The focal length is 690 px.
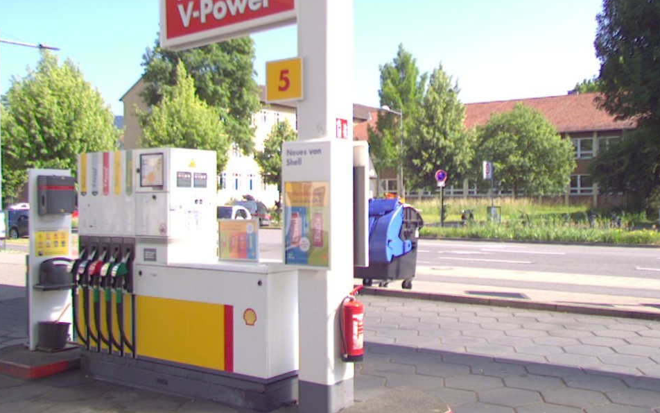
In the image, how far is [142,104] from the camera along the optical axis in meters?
76.1

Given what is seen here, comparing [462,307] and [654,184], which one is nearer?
[462,307]

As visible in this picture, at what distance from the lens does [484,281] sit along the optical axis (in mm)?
13734

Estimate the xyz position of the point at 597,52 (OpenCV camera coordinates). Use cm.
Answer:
(1490, -832, 3761)

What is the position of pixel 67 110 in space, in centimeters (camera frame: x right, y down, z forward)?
(-1189, -427, 3224)

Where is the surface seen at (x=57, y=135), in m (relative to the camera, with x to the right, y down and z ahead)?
(-11.95, -3.06, 31.20)

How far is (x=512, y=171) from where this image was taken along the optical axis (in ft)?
182

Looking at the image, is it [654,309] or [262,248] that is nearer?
[262,248]

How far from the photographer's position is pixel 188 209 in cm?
568

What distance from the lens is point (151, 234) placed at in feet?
18.6

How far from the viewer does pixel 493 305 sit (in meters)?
9.79

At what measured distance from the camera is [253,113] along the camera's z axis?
71.1 meters

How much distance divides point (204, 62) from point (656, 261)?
5099 centimetres

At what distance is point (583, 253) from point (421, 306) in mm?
14424

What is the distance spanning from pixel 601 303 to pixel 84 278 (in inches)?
292

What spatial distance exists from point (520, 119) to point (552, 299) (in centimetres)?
4746

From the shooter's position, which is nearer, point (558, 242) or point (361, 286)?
point (361, 286)

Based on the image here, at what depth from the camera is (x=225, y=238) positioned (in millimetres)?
5522

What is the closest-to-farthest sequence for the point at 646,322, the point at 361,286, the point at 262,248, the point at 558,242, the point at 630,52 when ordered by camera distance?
the point at 361,286, the point at 262,248, the point at 646,322, the point at 558,242, the point at 630,52

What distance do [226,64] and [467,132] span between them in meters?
33.4

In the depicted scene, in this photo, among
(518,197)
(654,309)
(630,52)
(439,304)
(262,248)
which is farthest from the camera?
(518,197)

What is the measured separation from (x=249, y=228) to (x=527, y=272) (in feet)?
40.9

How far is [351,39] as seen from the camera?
16.0 feet
